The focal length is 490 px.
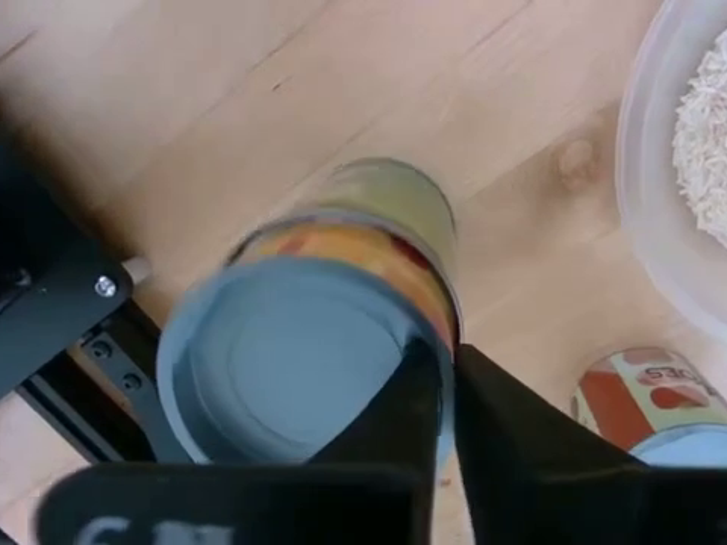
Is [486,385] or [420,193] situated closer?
[486,385]

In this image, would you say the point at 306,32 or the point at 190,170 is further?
the point at 190,170

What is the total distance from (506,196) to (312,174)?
0.270ft

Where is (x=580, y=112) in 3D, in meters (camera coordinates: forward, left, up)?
(0.185, -0.084, 0.062)

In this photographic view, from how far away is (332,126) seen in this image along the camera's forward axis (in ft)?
0.665

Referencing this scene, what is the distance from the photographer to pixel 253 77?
0.201 m

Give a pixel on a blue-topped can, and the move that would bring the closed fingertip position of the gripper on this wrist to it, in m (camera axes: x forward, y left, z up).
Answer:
(285, 356), offset (0.009, 0.036, 0.000)

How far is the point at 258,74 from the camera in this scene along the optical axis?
0.201 m

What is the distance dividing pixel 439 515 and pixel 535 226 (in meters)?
0.172

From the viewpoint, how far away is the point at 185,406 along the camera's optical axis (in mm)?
120

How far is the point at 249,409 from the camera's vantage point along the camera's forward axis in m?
0.123

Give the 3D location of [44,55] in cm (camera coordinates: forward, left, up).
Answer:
(21.2, 13.2, 9.1)

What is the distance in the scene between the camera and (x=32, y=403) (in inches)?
10.11

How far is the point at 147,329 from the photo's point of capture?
24.6 centimetres

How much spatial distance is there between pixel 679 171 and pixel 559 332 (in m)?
0.083

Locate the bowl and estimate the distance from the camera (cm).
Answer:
(645,227), 18.9 cm

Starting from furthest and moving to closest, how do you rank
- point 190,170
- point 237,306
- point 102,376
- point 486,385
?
point 102,376 > point 190,170 > point 237,306 > point 486,385

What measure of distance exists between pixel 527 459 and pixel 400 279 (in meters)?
0.055

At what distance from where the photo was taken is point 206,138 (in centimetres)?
21.4
